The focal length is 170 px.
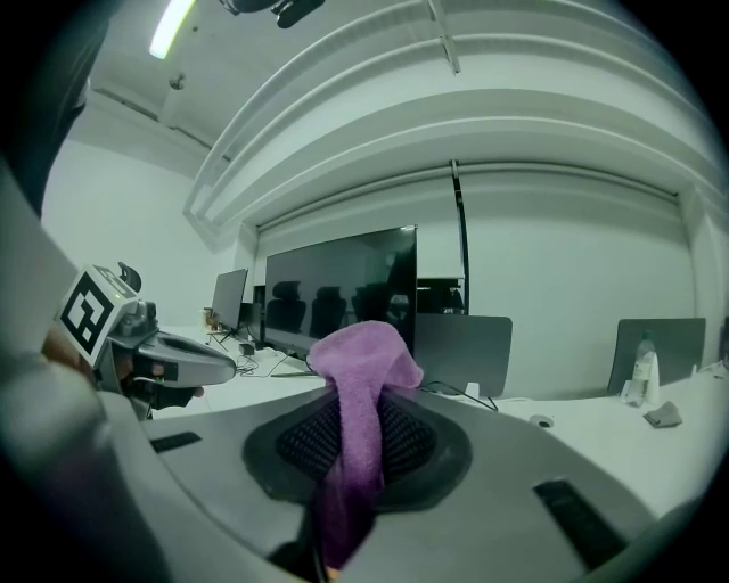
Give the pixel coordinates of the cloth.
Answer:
(355, 421)

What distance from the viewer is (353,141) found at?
0.78m

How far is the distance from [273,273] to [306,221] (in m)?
0.71

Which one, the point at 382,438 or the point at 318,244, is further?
the point at 318,244

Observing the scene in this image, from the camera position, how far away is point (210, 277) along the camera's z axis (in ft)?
5.39

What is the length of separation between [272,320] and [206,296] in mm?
1834

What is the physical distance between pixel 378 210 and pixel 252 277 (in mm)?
1313

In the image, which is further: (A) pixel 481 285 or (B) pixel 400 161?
(B) pixel 400 161

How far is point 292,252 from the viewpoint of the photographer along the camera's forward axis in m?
0.58

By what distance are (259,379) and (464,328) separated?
2.212ft

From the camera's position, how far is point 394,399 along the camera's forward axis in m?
0.08

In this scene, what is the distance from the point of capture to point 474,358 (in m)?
0.42

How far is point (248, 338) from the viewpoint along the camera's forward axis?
932 millimetres

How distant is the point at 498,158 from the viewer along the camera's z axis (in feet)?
1.92

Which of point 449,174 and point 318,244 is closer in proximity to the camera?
point 318,244

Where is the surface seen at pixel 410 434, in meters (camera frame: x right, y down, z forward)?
(0.022, 0.065, 0.068)

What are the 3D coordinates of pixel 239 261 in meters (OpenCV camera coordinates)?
(-1.146, -0.336, 1.368)

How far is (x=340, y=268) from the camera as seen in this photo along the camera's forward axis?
0.47 metres
